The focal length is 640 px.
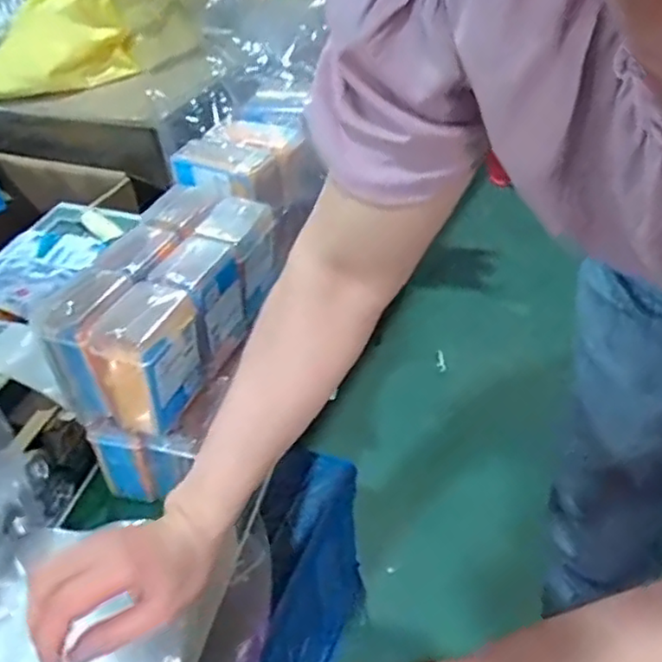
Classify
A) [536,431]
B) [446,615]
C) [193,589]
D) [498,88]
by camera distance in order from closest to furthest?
[498,88], [193,589], [446,615], [536,431]

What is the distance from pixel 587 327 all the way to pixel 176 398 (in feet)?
1.424

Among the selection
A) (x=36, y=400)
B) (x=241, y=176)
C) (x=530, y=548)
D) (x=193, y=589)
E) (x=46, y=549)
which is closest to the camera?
(x=193, y=589)

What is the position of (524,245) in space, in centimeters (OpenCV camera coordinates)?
(46.9, -20.8, 158.7)

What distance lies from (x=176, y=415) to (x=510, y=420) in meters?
1.072

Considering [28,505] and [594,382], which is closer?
[28,505]

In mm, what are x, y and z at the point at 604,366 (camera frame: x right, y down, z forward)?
(274, 36, 660)

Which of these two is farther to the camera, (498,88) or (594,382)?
(594,382)

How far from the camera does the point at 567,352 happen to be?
1.541 metres

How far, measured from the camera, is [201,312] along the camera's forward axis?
1.751 ft

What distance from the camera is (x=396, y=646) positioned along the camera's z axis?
1.068 meters

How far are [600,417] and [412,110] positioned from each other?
19.12 inches

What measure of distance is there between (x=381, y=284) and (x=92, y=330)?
0.726ft

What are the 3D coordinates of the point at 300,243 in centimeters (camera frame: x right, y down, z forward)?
(-2.2, -6.1, 45.1)

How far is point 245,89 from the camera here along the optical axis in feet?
2.498

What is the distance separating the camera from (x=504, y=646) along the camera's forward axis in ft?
1.164

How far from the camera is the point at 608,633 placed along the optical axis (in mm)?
318

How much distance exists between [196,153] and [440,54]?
1.383 ft

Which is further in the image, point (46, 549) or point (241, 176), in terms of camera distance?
point (241, 176)

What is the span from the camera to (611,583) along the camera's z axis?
2.373ft

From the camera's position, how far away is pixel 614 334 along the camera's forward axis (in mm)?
642

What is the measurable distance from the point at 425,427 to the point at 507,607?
1.349 feet

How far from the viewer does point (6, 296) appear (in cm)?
62.2
